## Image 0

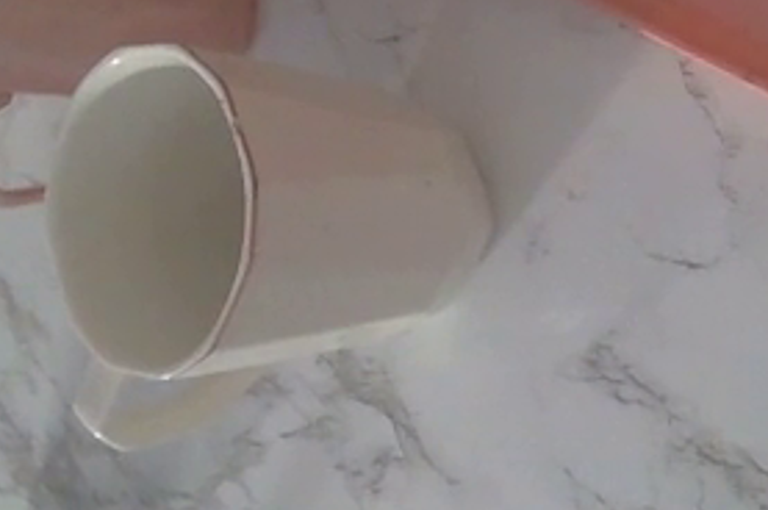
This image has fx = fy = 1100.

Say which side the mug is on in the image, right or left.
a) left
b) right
a
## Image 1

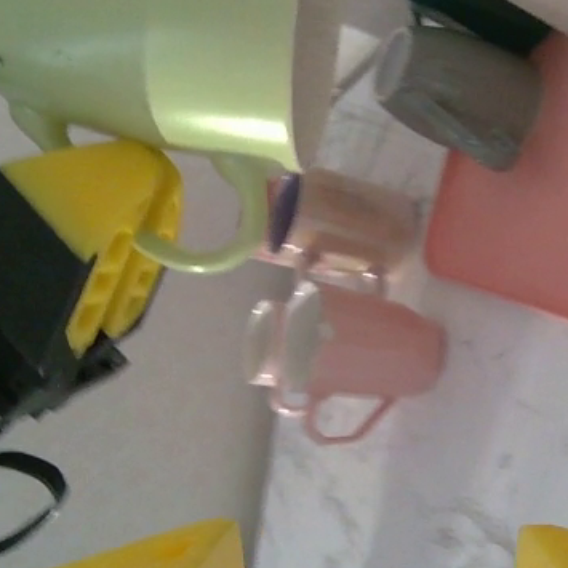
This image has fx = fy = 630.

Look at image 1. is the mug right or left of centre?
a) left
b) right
b
